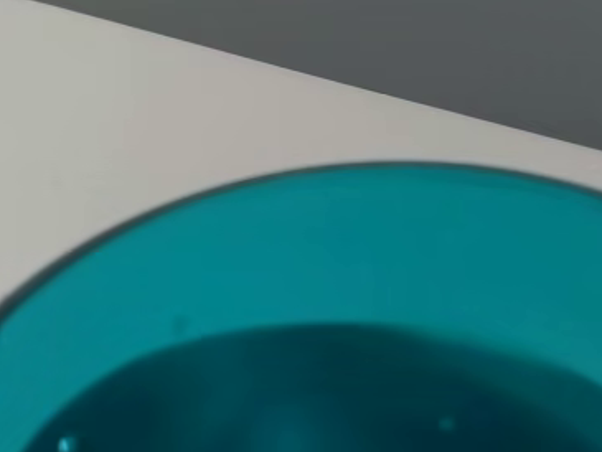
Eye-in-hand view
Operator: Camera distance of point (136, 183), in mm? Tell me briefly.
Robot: The estimated depth of point (136, 183) from the camera is 293 mm.
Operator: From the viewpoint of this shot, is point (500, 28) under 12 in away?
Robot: No
